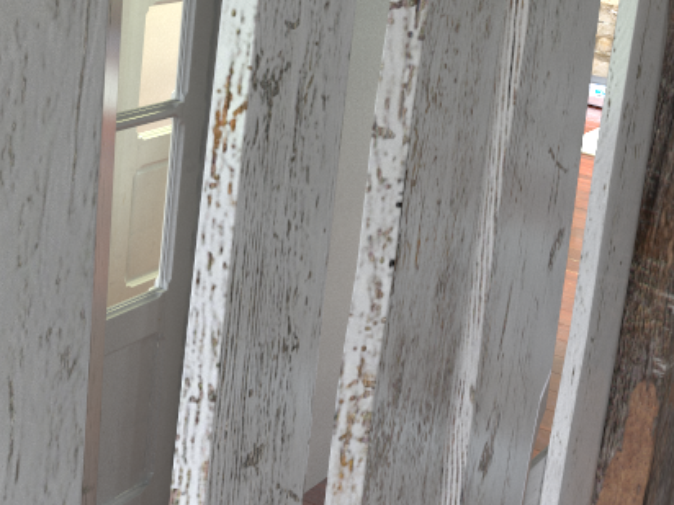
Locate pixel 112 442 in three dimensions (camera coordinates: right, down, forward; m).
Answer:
(-0.52, 0.43, 3.49)

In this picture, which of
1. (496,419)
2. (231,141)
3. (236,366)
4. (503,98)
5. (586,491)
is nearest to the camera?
(231,141)

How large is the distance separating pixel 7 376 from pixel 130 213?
162 inches

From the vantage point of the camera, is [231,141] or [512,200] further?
[512,200]

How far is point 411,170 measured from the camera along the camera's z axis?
37.7 inches

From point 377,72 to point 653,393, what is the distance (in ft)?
8.03

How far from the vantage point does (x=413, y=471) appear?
3.59ft

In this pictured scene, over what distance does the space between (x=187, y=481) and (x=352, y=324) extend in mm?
183

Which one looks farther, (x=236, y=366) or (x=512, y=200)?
(x=512, y=200)

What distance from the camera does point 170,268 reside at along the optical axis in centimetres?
346

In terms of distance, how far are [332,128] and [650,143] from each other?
0.62 meters

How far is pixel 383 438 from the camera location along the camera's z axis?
1033 millimetres

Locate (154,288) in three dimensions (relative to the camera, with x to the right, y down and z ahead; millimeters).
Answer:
(-422, 79, 3463)

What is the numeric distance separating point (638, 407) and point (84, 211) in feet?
3.11

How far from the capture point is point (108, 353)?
3362mm

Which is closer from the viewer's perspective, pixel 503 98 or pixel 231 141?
pixel 231 141

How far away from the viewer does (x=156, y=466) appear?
3644mm

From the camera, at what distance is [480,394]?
46.2 inches

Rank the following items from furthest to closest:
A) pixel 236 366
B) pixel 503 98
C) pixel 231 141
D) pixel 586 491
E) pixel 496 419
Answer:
1. pixel 586 491
2. pixel 496 419
3. pixel 503 98
4. pixel 236 366
5. pixel 231 141

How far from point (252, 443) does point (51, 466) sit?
183 mm

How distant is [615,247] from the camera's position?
4.54ft

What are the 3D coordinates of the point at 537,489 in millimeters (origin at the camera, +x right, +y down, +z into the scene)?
(193, 226, 1416)

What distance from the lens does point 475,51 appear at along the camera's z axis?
995 mm
